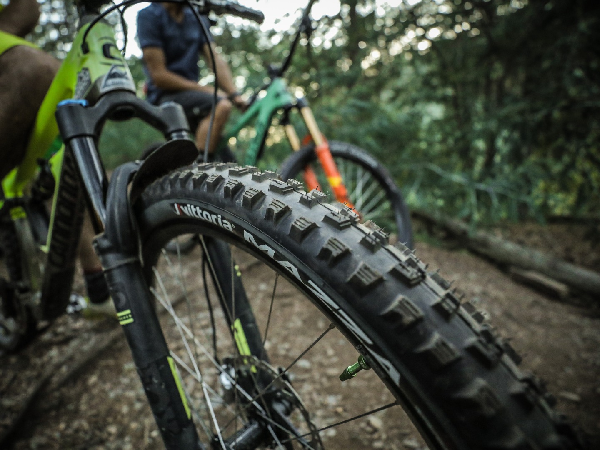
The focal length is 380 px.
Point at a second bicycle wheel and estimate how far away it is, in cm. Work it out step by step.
Pixel: (359, 186)
Endpoints: (301, 148), (410, 219)
Size in the image = √((410 − 301)² + (219 − 148)²) = 130 px
Real size ≈ 59.4 cm
Depth = focal length × real size / size in the image = 380 × 59.4 / 130 = 173.6 cm
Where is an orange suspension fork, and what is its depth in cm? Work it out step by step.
Pixel: (325, 158)
Endpoints: (303, 107), (350, 207)
Size in the image = √((350 − 303)² + (207 − 107)²) = 110 px
Real size ≈ 46.1 cm
Depth = focal length × real size / size in the image = 380 × 46.1 / 110 = 159.3 cm
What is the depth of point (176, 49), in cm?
169.8
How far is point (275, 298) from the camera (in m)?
1.722
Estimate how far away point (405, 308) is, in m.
0.556
